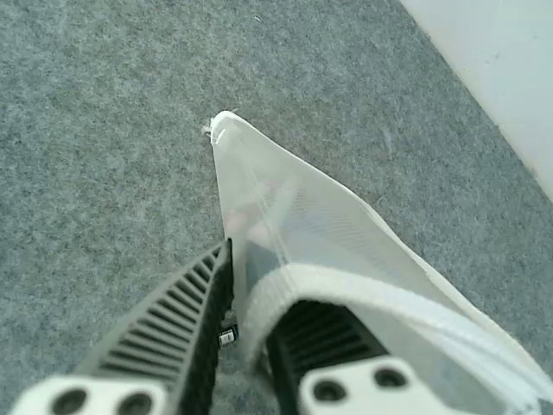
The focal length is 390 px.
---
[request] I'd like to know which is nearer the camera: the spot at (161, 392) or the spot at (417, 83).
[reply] spot at (161, 392)
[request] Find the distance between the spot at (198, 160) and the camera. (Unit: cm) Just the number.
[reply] 27
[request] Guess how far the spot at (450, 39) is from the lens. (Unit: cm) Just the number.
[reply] 37
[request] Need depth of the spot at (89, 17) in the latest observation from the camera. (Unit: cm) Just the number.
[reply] 25
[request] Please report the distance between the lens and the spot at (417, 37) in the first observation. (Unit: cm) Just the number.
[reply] 37
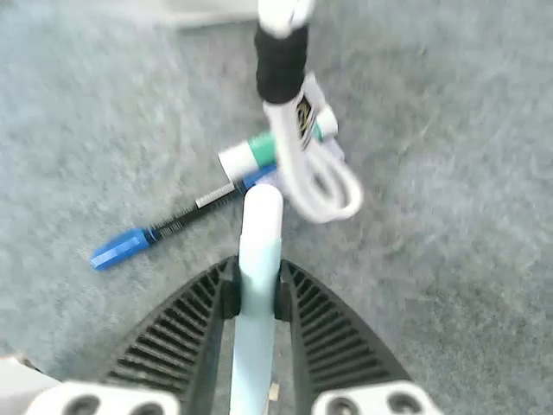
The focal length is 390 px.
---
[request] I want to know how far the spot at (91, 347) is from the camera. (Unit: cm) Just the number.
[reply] 26
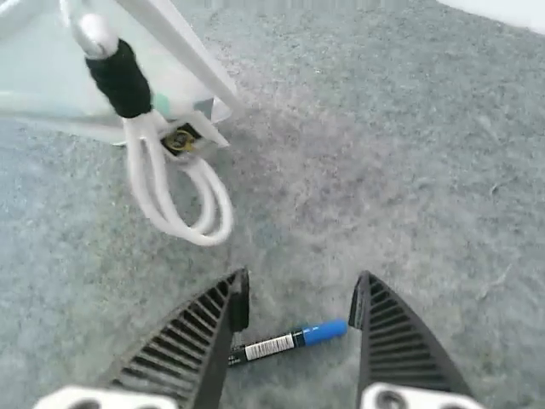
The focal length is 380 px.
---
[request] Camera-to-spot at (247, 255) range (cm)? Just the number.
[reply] 26
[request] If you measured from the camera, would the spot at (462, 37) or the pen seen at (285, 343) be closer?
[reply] pen seen at (285, 343)
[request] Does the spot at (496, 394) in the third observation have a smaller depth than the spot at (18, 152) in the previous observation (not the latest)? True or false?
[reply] true
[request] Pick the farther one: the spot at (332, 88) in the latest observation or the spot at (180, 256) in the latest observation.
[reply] spot at (332, 88) in the latest observation
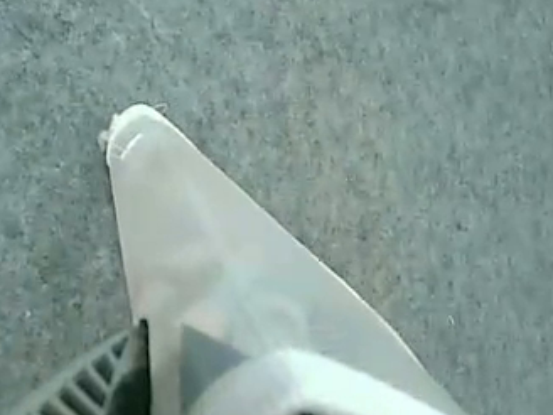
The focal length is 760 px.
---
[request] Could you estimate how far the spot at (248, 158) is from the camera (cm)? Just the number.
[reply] 30
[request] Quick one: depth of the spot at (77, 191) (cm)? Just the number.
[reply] 26
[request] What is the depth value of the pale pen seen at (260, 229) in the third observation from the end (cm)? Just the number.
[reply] 13
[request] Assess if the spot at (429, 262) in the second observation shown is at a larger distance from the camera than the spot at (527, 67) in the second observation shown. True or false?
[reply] false
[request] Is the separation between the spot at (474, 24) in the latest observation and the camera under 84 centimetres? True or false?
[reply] true
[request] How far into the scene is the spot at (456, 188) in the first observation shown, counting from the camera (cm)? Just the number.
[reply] 36
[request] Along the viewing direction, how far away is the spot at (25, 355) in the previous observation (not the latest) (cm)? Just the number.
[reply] 25
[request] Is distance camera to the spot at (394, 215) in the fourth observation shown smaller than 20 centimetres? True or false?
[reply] false
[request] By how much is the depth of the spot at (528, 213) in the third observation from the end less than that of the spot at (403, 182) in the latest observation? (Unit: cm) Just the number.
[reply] 10
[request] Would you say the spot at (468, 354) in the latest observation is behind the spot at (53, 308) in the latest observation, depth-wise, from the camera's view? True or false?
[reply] true
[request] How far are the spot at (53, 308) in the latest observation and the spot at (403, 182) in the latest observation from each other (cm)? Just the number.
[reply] 17
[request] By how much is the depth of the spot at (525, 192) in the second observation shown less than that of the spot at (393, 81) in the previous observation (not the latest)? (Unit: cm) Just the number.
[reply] 7
